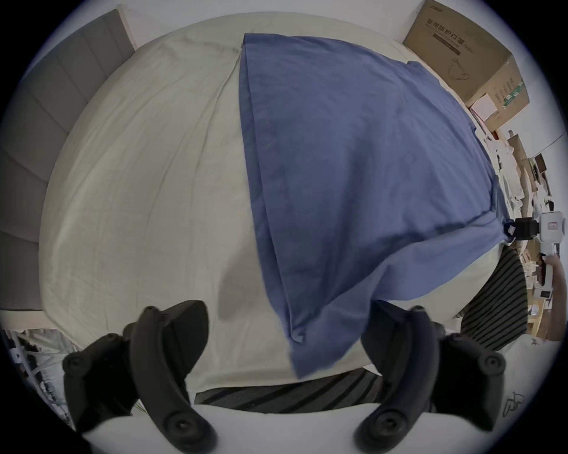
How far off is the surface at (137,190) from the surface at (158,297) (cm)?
10.2 centimetres.
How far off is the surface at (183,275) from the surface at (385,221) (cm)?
17.0 centimetres.
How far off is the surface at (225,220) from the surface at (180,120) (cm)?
13.5 centimetres.
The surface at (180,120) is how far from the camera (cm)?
14.0 centimetres.
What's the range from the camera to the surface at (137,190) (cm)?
12.1 centimetres.
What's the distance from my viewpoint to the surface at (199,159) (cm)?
13.1 centimetres.
